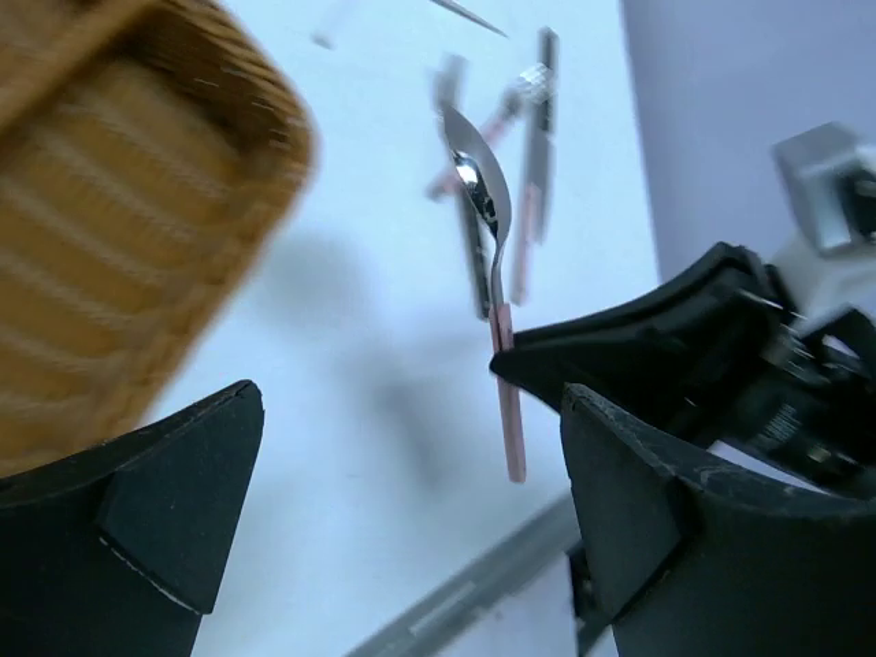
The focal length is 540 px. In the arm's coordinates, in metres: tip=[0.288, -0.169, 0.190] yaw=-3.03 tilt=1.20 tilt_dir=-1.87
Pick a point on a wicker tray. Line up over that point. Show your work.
Wicker tray: pixel (156, 149)
Going straight down, the gripper lands at: (168, 399)
Gap right in the image: about -0.017 m
Gap up in the image: about 0.125 m
Image right, in the arm's axes = (cos(yaw), sin(yaw)) = (cos(-3.03), sin(-3.03)) = (-0.994, -0.111)
Image up, in the arm's axes = (-sin(yaw), cos(yaw)) = (0.111, -0.994)
Move = gap right * image right + gap up * image up = -0.017 * (-0.994, -0.111) + 0.125 * (0.111, -0.994) = (0.031, -0.122) m
Goal = tip + move = (0.288, -0.169) + (0.031, -0.122) = (0.319, -0.291) m
Distance to move = sqrt(0.031^2 + (-0.122)^2) = 0.126 m
Lined up to begin with (within 0.02 m)? 0.126 >= 0.02, so no
